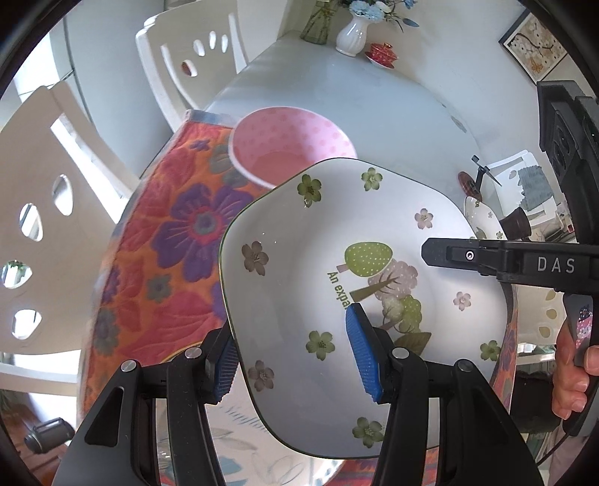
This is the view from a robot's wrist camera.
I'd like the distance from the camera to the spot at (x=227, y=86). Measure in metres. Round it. 0.33 metres
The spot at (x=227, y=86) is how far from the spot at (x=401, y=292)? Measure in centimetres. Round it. 42 centimetres
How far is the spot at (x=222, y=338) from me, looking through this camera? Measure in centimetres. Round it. 9 centimetres
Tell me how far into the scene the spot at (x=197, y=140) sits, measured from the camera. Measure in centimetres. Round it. 25 centimetres
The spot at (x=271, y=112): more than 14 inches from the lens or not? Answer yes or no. no
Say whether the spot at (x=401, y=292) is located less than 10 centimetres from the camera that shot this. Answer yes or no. no
